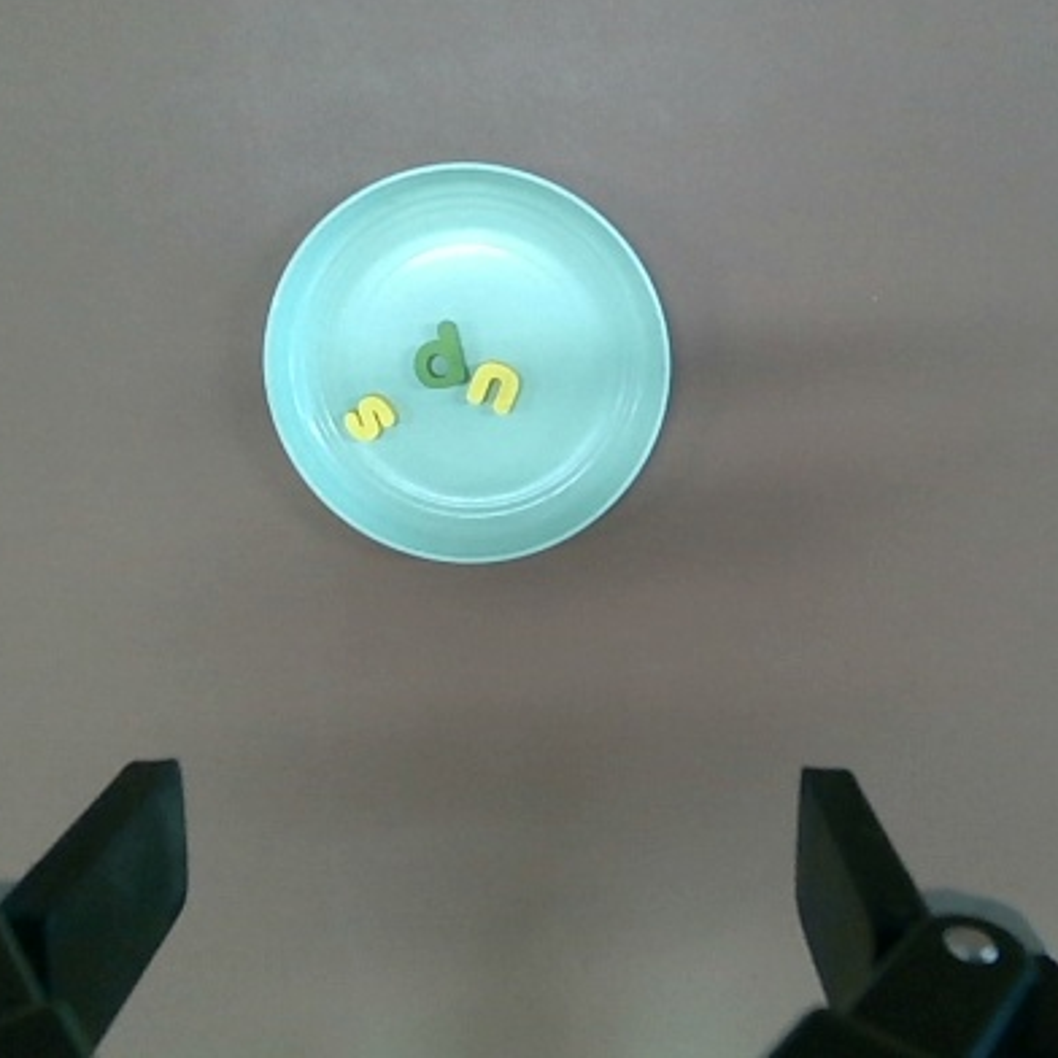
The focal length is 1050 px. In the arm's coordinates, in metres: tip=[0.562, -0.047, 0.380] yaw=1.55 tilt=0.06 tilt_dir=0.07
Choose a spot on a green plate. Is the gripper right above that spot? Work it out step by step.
Green plate: at (565, 279)
Where the gripper would land: (538, 402)
Error right in the picture ≈ 0.016 m
Error up in the picture ≈ 0.062 m
Picture right, in the arm's axes = (cos(yaw), sin(yaw)) = (cos(1.55), sin(1.55)) = (0.021, 1.000)
Picture up, in the arm's axes = (-sin(yaw), cos(yaw)) = (-1.000, 0.021)
Move = error right × picture right + error up × picture up = 0.016 × (0.021, 1.000) + 0.062 × (-1.000, 0.021) = (-0.062, 0.017) m
Goal = tip + move = (0.562, -0.047) + (-0.062, 0.017) = (0.500, -0.030) m
Distance to move = √((-0.062)² + 0.017²) = 0.064 m
Lined up (within 0.02 m)? 0.064 ≥ 0.02, so no
